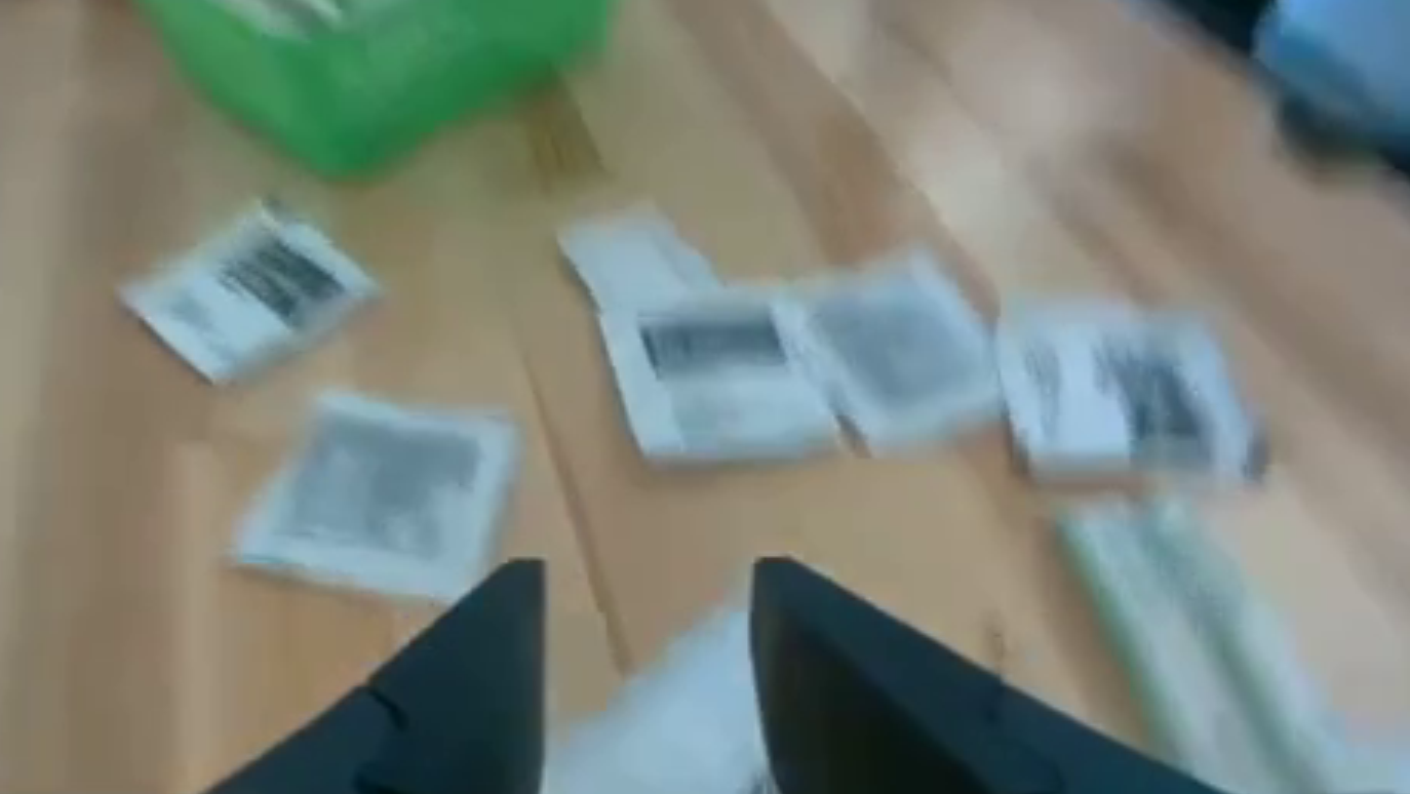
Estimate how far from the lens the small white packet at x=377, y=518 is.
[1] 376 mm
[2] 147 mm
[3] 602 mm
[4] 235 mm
4
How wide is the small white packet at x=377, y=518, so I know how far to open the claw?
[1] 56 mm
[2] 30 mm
1
